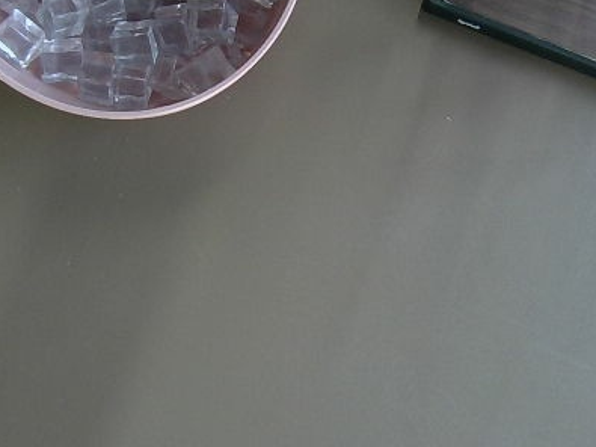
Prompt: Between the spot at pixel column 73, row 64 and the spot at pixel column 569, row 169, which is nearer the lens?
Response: The spot at pixel column 73, row 64

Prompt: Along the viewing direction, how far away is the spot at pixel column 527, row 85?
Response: About 477 mm

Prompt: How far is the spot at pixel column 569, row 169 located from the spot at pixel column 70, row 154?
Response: About 333 mm

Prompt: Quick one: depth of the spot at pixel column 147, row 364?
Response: About 446 mm

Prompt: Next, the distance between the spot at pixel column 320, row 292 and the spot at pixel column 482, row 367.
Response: About 118 mm

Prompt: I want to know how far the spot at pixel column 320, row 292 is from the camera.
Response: About 458 mm

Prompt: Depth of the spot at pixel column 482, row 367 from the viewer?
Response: About 464 mm

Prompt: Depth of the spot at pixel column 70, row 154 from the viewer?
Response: About 448 mm

